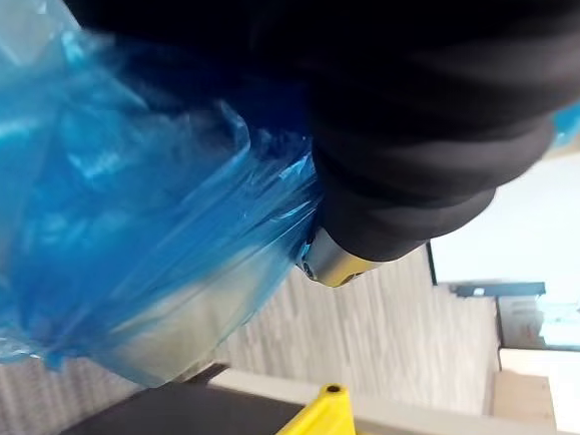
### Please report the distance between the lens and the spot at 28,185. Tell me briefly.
The spot at 28,185 has a depth from the camera of 0.120 m.

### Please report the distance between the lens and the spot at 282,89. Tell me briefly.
The spot at 282,89 has a depth from the camera of 0.101 m.

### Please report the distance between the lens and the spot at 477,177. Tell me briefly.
The spot at 477,177 has a depth from the camera of 0.072 m.

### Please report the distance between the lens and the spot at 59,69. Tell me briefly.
The spot at 59,69 has a depth from the camera of 0.101 m.

